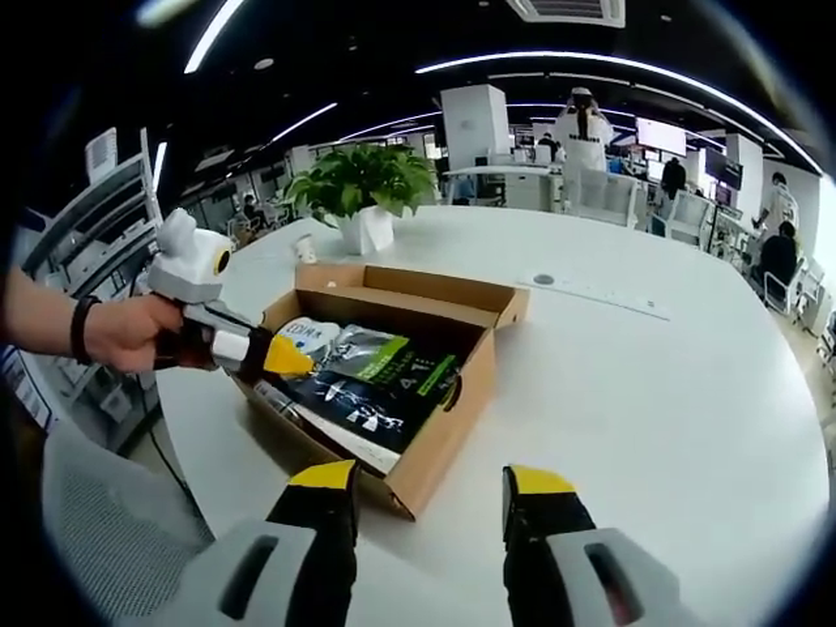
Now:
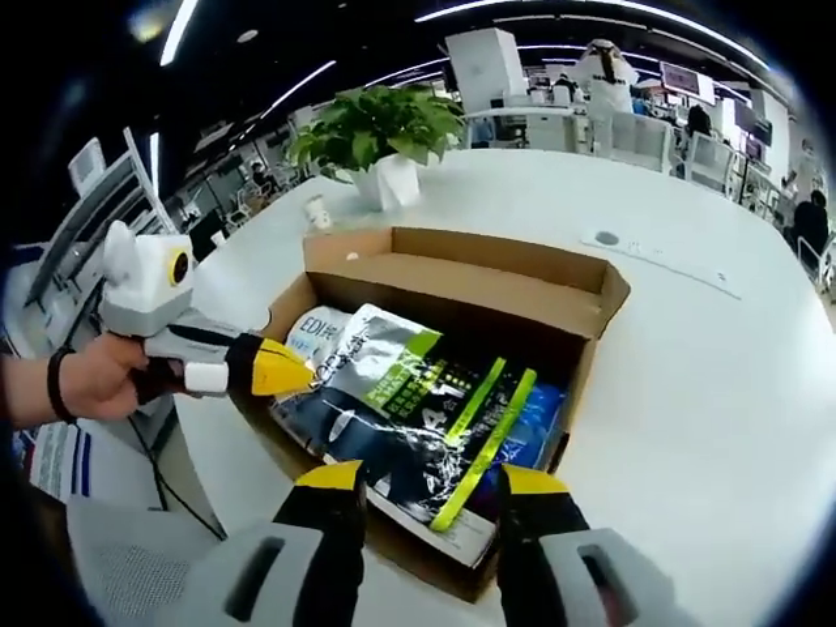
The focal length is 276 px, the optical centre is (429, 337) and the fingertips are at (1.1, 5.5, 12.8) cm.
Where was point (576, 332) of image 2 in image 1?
[478, 324]
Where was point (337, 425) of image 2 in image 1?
[328, 395]
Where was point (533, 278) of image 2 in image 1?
[470, 306]
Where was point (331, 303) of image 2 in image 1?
[312, 315]
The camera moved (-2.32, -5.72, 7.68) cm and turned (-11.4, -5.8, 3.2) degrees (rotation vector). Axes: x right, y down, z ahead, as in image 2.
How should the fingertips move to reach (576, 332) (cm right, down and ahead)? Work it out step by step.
Same point in image 1: (478, 324)
Lens distortion: too large to triangulate
Depth by eye ≈ 14.6 cm
Right of the camera ≈ 8.7 cm
Down from the camera ≈ -0.3 cm
From the fingertips = (right, down, depth) - fingertips = (8.7, -0.3, 14.6) - (1.1, 5.5, 12.8) = (7.6, -5.8, 1.8) cm
Between the fingers? no
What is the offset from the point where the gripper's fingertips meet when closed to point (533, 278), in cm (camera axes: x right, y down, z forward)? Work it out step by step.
Same point in image 1: (470, 306)
Lens distortion: too large to triangulate
Depth by eye ≈ 28.6 cm
Right of the camera ≈ 11.5 cm
Down from the camera ≈ -6.5 cm
From the fingertips = (right, down, depth) - fingertips = (11.5, -6.5, 28.6) - (1.1, 5.5, 12.8) = (10.4, -12.0, 15.8) cm
Between the fingers? no
